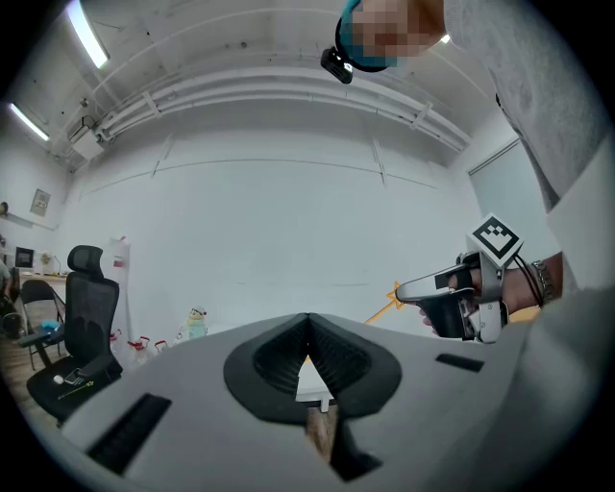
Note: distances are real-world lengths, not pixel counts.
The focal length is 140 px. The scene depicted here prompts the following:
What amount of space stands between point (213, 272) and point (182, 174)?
1.07 meters

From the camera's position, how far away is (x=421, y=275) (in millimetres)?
1124

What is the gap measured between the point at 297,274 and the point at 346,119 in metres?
1.95

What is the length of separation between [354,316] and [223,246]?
112.8 cm

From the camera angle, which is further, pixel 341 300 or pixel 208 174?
pixel 208 174

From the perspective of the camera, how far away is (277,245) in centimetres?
106.2

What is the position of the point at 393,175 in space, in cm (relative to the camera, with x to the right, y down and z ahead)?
(92.4, -73.9, 132.5)

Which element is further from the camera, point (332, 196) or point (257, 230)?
point (332, 196)

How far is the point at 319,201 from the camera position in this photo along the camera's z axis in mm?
1170

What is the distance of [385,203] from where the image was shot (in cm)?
123.8

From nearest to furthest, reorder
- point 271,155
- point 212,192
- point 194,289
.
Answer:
point 194,289, point 212,192, point 271,155

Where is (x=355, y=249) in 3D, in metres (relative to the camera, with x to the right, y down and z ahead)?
(0.383, 0.038, 1.114)

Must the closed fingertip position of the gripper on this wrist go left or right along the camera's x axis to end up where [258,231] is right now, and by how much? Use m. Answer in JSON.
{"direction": "left", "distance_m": 0.372}

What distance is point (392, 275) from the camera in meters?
1.10

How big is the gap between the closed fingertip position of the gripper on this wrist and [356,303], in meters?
1.06

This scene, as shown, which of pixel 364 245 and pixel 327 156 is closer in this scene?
pixel 364 245

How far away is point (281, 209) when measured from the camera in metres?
1.12

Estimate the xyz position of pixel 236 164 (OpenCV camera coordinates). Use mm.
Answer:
(-648, -742, 1172)

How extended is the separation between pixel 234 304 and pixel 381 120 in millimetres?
2806

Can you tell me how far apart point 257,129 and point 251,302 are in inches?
67.73

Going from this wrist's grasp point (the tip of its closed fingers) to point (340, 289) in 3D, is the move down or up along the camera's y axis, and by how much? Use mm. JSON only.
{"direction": "down", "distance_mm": 285}

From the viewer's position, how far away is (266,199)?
112.8cm

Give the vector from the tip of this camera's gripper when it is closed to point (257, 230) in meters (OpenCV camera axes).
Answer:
(-0.387, -0.164, 0.961)

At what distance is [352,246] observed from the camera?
43.96 inches

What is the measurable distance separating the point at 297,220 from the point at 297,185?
31.8cm

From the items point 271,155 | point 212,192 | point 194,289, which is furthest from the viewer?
point 271,155

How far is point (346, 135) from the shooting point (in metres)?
1.40
